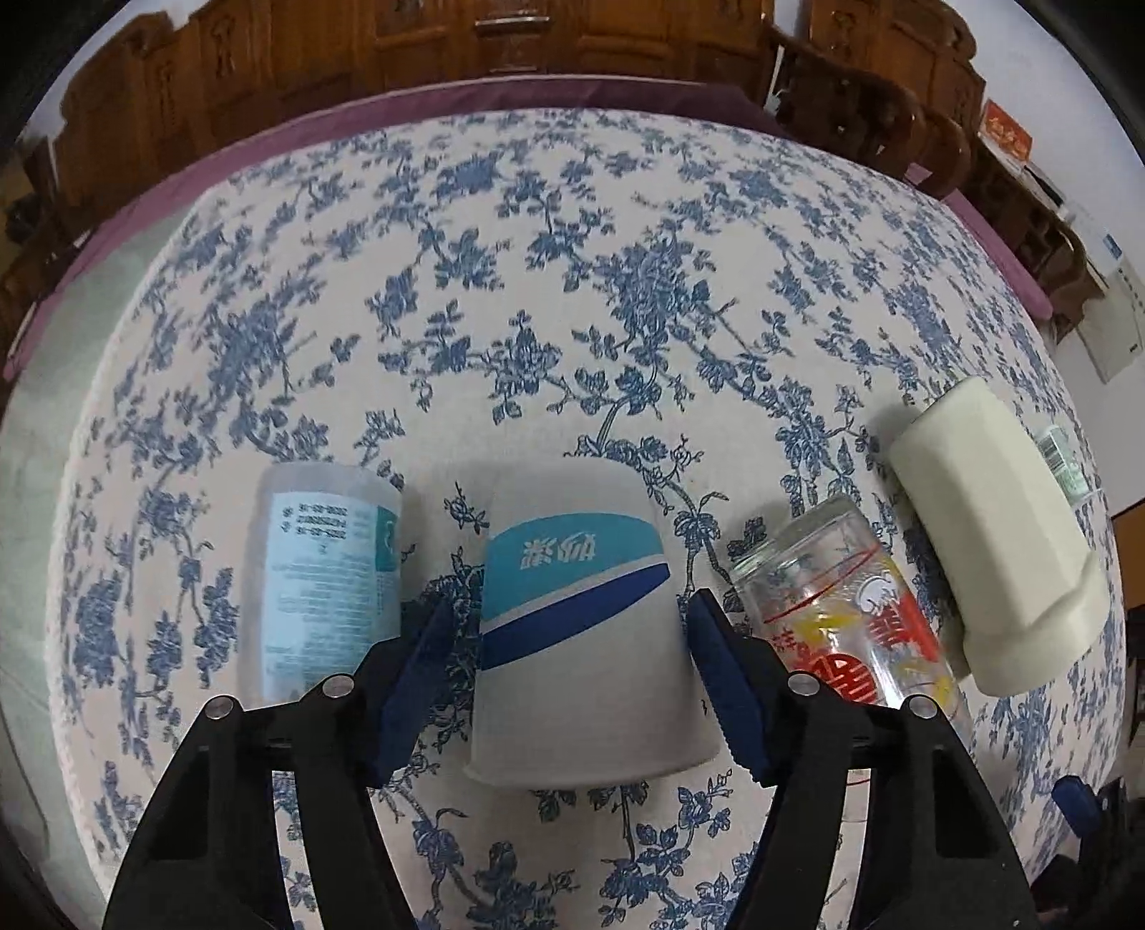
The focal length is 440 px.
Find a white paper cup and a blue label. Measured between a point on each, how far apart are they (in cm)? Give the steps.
White paper cup: at (590, 692), depth ≈ 8.6 cm
Blue label: at (542, 556), depth ≈ 10.3 cm
Difference in the image plane ≈ 2.9 cm
Depth difference = 10.3 - 8.6 = 1.7 cm
Straight-line distance = √(difference in the image plane² + depth difference²) = √(2.9² + 1.7²) = 3.4 cm
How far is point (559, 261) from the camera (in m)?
0.221
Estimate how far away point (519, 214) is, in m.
0.237
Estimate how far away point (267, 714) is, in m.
0.063
